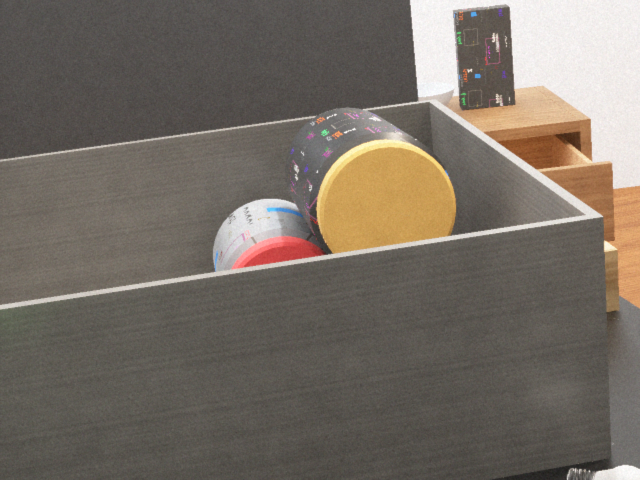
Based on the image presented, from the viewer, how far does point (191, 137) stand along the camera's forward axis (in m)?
0.757

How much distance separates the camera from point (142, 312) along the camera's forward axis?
47.8cm

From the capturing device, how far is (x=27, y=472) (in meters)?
0.491

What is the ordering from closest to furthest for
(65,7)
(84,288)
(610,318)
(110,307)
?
(110,307) < (610,318) < (84,288) < (65,7)

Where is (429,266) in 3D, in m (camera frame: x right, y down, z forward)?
(0.048, 0.012, 0.491)

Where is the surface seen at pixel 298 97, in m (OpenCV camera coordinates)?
(-0.020, -0.133, 1.050)

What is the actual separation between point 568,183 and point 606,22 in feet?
7.270

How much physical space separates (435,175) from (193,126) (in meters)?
0.482

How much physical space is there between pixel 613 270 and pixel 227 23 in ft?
1.540

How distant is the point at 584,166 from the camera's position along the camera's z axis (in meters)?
1.594

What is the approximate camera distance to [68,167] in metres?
0.750

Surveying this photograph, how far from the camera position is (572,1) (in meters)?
3.620

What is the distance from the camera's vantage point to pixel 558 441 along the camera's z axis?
52.7cm

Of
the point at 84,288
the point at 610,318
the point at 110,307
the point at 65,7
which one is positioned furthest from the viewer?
the point at 65,7

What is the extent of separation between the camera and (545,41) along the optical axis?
3654 millimetres

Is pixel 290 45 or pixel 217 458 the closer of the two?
pixel 217 458

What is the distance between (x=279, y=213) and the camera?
27.88 inches

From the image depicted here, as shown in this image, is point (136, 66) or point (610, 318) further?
point (136, 66)

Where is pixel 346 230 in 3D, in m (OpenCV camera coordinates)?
(0.014, -0.005, 0.590)

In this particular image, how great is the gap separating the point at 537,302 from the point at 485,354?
0.033m

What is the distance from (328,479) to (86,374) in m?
0.120

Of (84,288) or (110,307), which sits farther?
(84,288)
